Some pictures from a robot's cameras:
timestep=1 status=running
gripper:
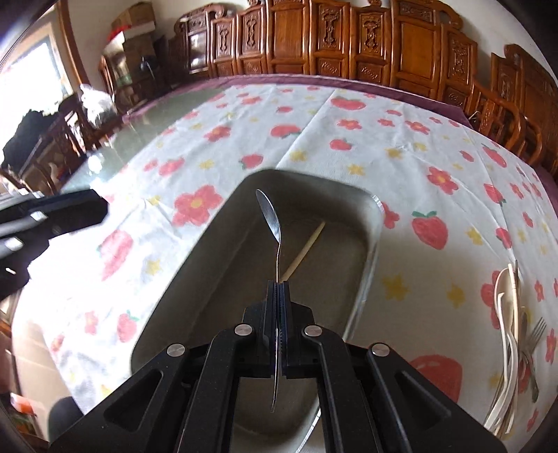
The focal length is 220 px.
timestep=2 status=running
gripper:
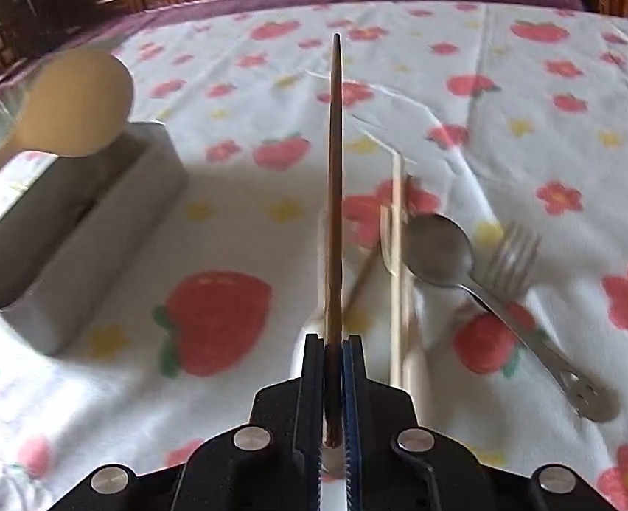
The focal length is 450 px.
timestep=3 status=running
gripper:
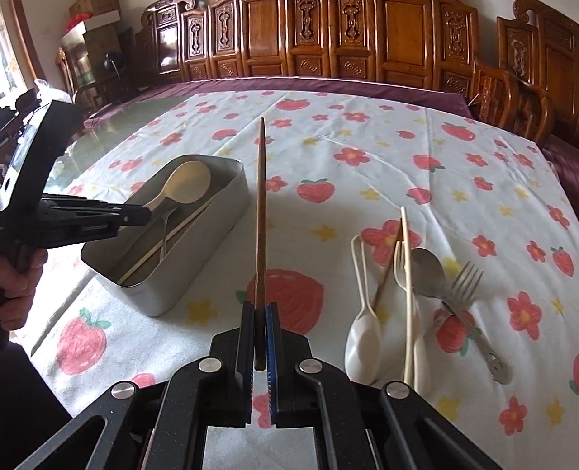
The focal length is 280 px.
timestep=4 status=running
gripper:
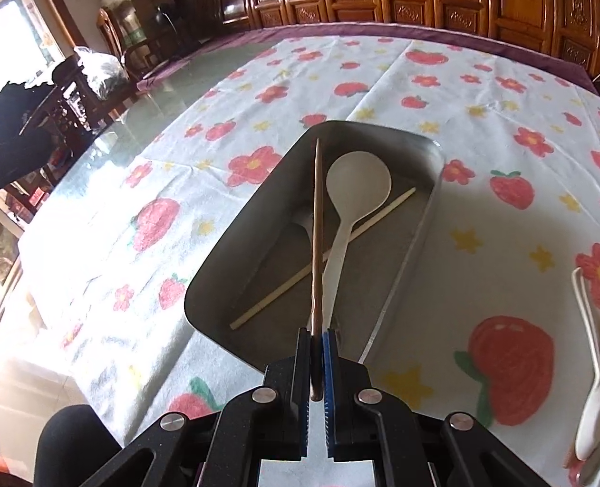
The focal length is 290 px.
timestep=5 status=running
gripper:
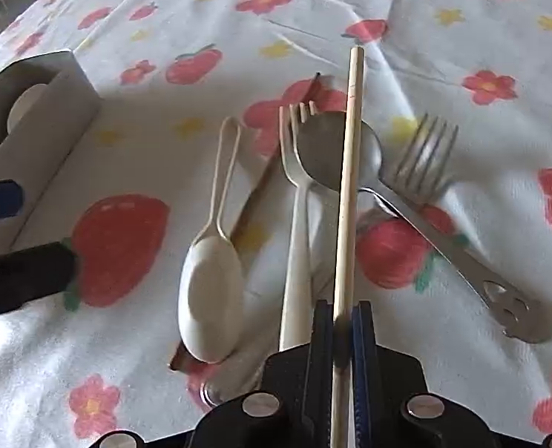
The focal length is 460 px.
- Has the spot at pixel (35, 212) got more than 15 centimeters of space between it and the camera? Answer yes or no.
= Yes
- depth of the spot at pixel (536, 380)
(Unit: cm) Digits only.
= 15.3
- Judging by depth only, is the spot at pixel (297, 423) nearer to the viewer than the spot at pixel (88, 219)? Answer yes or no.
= Yes
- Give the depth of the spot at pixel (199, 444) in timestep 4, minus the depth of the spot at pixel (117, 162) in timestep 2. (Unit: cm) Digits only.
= -36.2
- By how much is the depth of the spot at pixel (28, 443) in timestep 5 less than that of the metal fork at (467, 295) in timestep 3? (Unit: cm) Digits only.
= 3.6
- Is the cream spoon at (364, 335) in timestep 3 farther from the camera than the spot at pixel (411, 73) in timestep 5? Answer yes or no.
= No
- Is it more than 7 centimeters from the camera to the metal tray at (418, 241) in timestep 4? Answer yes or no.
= Yes
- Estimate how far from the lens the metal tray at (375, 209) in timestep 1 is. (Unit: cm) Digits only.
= 15.6
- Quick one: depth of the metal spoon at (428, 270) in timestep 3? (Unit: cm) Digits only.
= 25.2
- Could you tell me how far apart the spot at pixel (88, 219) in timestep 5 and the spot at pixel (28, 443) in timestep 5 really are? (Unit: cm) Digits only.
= 14.7
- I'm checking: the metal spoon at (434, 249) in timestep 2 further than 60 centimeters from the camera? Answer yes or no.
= No
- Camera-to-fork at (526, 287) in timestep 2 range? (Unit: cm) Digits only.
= 24.5
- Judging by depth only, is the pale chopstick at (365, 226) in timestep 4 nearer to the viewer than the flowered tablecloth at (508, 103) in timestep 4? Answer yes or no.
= Yes
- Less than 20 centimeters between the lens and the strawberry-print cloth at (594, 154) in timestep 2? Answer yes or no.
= No
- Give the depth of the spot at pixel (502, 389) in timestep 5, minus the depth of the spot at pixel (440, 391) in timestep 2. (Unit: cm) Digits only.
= -6.1
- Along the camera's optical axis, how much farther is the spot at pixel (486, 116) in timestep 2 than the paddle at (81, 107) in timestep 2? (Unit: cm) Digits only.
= 17.2
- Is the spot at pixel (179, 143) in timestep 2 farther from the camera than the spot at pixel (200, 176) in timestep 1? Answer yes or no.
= Yes
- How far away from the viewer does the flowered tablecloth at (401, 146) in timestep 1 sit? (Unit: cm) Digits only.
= 28.5
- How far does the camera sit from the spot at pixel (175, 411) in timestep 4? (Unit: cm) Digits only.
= 19.0
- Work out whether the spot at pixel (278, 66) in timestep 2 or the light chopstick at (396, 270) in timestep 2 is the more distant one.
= spot at pixel (278, 66) in timestep 2
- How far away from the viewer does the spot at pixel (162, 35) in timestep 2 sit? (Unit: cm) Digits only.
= 76.2
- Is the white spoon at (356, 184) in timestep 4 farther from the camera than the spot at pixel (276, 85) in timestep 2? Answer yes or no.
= No
